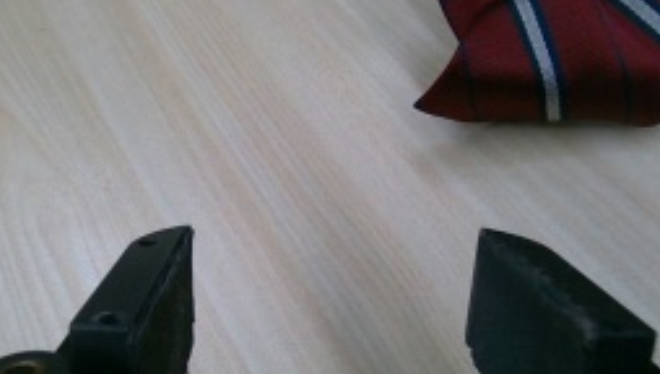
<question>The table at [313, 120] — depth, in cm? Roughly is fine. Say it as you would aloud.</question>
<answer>nineteen centimetres</answer>
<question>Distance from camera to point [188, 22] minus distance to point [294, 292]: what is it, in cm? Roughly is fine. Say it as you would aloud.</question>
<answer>four centimetres</answer>
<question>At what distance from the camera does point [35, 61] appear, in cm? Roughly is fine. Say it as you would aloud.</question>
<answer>twenty-two centimetres</answer>
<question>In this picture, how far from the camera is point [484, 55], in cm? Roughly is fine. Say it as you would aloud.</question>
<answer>sixteen centimetres</answer>
